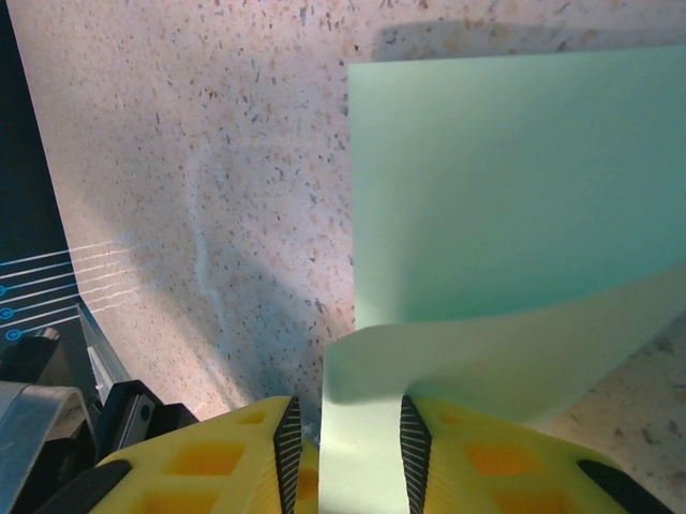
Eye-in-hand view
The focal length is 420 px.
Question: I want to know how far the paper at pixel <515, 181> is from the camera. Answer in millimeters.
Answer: 78 millimeters

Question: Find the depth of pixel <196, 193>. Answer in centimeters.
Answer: 19.5 centimeters

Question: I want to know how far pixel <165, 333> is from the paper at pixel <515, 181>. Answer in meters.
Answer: 0.281 meters

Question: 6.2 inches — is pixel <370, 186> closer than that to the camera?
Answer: Yes

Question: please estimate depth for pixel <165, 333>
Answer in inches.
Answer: 11.8 inches

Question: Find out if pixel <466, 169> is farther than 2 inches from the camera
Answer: Yes

